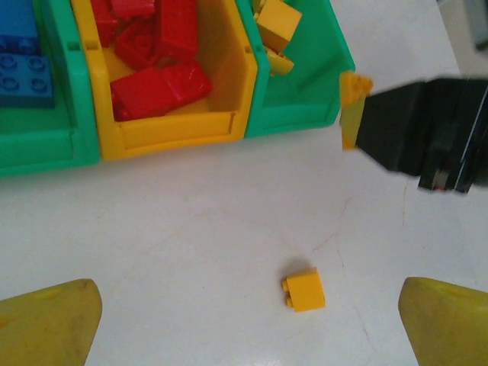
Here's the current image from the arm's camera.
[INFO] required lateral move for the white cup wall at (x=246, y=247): no white cup wall in this image
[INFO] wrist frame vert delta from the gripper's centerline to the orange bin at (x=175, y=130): up: 0.4 in
